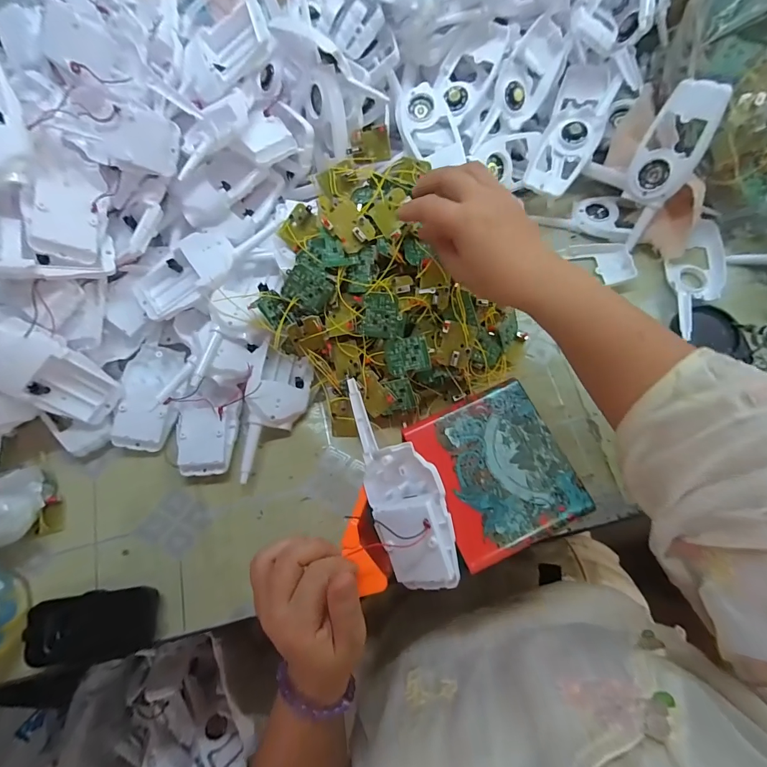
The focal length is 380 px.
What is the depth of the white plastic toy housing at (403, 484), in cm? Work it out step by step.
Edge pixels: (353, 379), (405, 587)
Real size ≈ 16.6 cm
Apparent size = sqrt((405 - 353)^2 + (587 - 379)^2) = 214 px
Depth = focal length * real size / apparent size = 380 * 16.6 / 214 = 29.5 cm
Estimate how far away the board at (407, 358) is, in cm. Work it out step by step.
Edge pixels: (385, 361), (428, 350)
Real size ≈ 4.2 cm
Apparent size = sqrt((428 - 385)^2 + (361 - 350)^2) = 44 px
Depth = focal length * real size / apparent size = 380 * 4.2 / 44 = 36.3 cm
